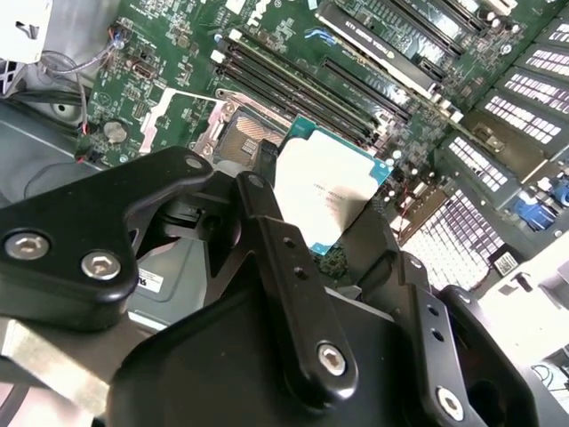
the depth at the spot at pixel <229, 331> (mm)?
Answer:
67 millimeters
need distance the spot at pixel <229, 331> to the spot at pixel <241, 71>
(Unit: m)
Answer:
0.258 meters
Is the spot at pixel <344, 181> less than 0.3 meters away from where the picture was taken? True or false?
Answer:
true
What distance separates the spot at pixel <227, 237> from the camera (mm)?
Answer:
110 millimeters
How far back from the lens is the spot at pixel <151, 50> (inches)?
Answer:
11.1 inches
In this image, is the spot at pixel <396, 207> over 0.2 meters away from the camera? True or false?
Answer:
true
